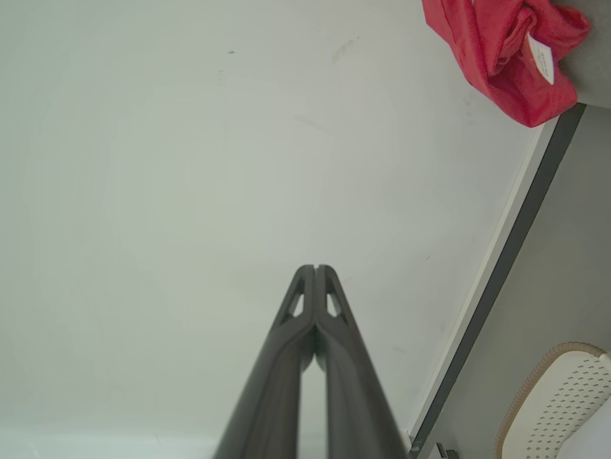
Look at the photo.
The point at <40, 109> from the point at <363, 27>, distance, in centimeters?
My estimate is 52.4 centimeters.
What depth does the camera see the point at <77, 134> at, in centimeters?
That's 55.0 centimeters.
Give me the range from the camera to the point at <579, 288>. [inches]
20.3 inches, roughly.
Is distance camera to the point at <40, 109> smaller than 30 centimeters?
No
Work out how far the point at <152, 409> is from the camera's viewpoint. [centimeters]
I'd say 85.9 centimeters.
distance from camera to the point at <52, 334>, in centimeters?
About 73.8 centimeters.
